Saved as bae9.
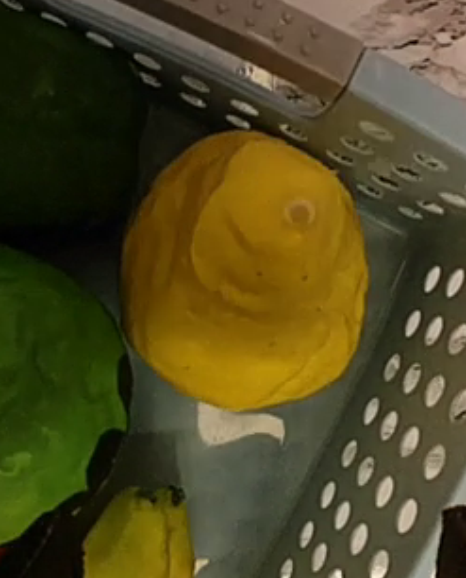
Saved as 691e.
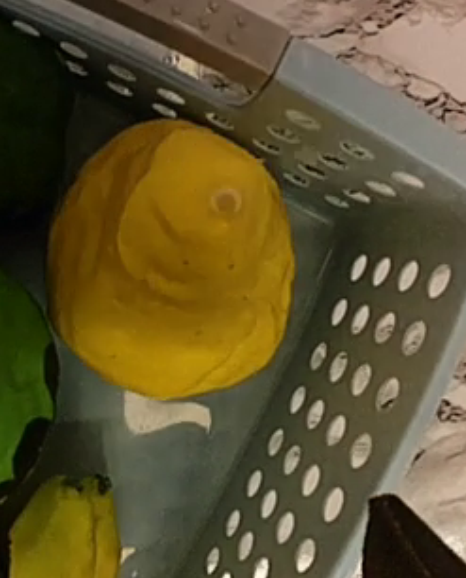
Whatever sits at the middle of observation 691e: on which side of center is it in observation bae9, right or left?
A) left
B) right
B
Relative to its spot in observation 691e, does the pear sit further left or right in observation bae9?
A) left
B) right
B
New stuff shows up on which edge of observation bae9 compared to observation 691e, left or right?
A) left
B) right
A
